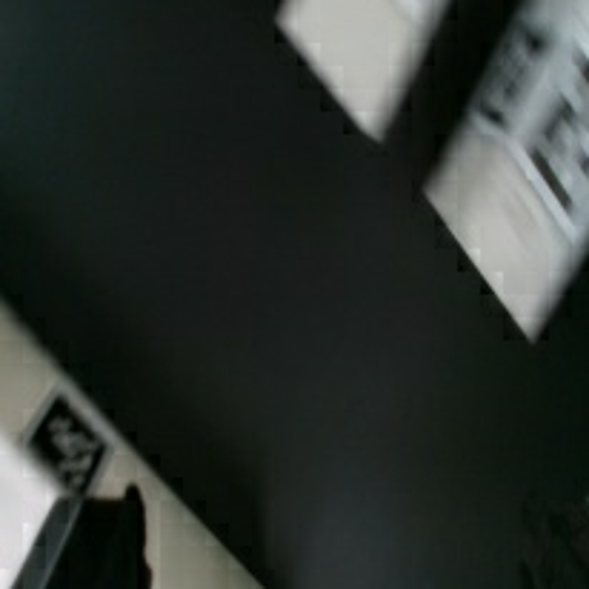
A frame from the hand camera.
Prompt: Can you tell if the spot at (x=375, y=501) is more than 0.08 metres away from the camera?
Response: yes

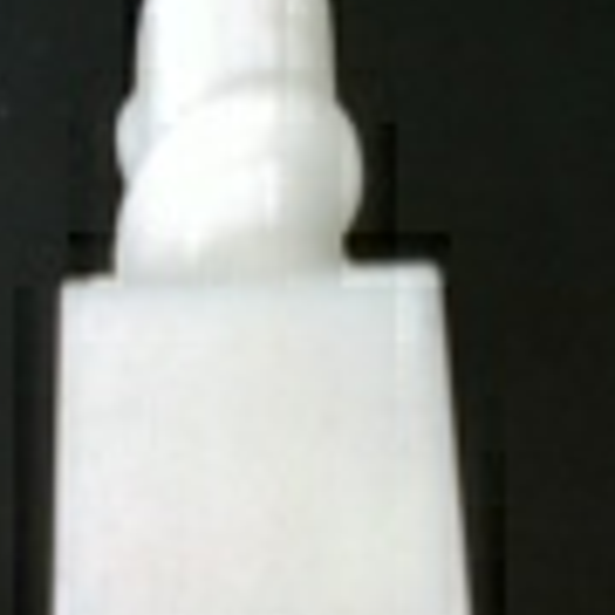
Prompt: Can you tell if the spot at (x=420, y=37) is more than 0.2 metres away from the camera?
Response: no

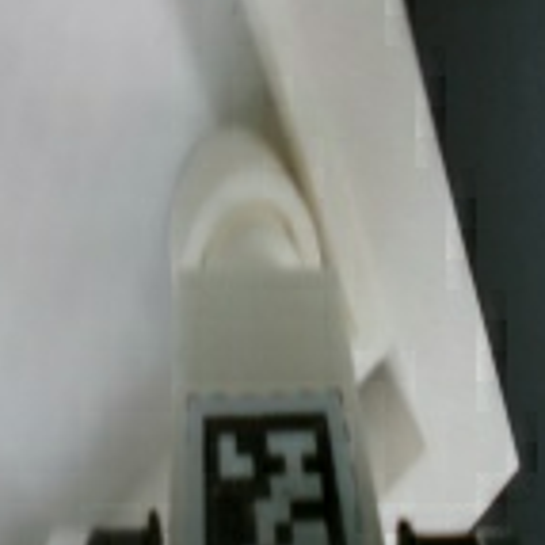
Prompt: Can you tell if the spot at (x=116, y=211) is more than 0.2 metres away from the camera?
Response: no

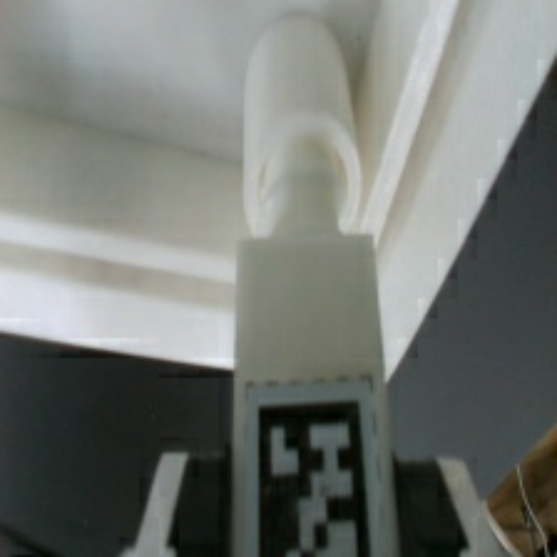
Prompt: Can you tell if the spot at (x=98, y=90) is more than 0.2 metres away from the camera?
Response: no

